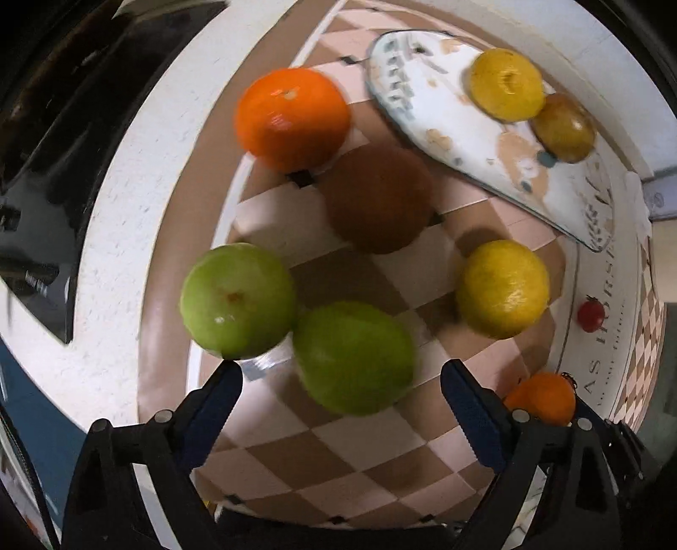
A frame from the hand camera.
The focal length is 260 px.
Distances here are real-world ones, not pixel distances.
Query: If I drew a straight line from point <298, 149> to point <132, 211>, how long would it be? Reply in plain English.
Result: 5.1 in
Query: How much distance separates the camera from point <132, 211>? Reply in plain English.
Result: It's 5.2 in away.
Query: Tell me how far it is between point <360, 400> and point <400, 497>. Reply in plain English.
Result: Looks like 5.1 in.
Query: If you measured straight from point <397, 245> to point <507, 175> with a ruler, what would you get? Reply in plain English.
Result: Roughly 4.7 in.
